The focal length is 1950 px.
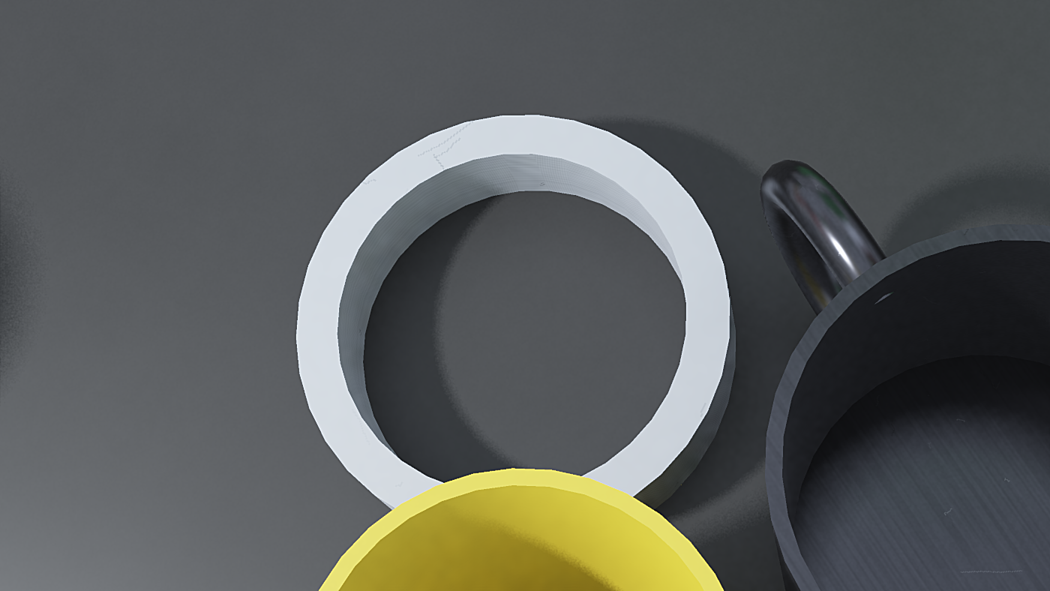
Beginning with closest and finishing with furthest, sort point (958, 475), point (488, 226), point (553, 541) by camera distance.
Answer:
point (553, 541), point (958, 475), point (488, 226)

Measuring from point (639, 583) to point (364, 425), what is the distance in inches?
2.95

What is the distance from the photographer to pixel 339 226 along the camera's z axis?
1.411ft

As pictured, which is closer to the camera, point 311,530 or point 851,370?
point 851,370

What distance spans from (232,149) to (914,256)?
0.19 meters

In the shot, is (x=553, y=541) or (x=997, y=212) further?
(x=997, y=212)

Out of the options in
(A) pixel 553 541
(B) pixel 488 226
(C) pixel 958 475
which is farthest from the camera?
(B) pixel 488 226

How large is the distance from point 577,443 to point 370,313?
0.190ft

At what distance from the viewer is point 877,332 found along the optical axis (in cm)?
37.9

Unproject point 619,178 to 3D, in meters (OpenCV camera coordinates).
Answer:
(0.020, -0.026, 0.423)

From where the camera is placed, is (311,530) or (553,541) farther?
(311,530)

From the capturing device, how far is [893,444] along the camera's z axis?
0.42 m

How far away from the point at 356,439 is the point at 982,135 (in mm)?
156

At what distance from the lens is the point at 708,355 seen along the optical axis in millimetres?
409

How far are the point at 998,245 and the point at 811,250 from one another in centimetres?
6.0

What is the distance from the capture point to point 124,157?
0.47 metres

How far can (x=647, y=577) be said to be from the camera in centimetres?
36.7

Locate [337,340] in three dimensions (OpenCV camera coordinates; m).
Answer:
(-0.041, 0.010, 0.423)

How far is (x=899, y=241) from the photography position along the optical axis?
1.424 ft

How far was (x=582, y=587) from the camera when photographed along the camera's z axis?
1.300 ft

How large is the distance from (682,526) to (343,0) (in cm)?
15.3

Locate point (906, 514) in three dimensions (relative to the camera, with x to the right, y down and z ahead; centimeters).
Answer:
(8.1, 4.6, 41.2)

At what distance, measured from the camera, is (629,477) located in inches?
15.90
